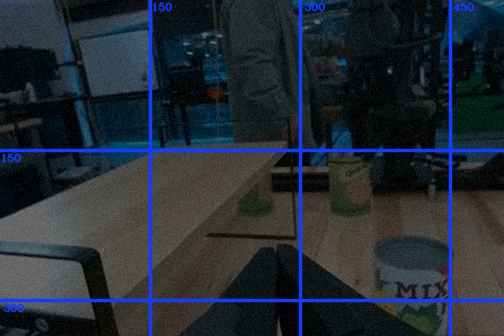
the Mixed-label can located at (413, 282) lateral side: right
